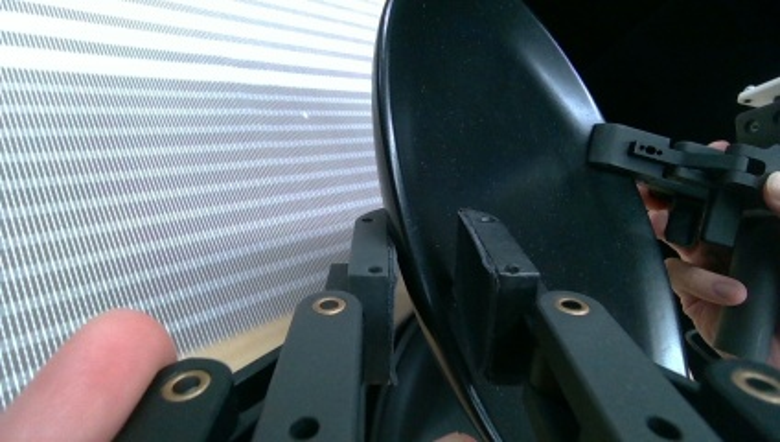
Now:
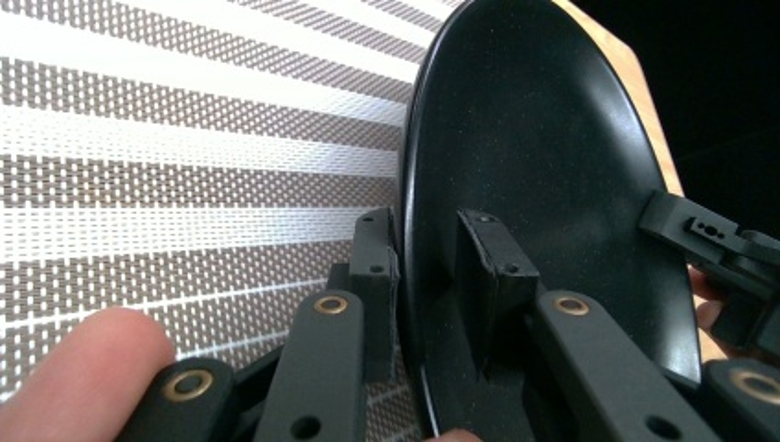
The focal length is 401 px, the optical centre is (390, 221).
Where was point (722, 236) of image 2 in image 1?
moved
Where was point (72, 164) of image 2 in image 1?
out of view
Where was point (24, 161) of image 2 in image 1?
out of view
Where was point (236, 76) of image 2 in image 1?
out of view
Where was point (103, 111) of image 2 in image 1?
out of view
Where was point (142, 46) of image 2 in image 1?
out of view
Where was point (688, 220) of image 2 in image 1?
moved
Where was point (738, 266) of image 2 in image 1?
moved
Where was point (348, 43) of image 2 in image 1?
out of view
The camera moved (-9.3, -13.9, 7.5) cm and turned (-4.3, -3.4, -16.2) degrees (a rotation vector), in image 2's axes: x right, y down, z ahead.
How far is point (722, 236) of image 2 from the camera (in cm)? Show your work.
Match in image 1: it moved, so can't triangulate
Estimated depth ≈ 19.5 cm
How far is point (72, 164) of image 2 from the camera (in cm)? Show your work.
Match in image 1: out of view, so can't triangulate
Estimated depth ≈ 9.0 cm
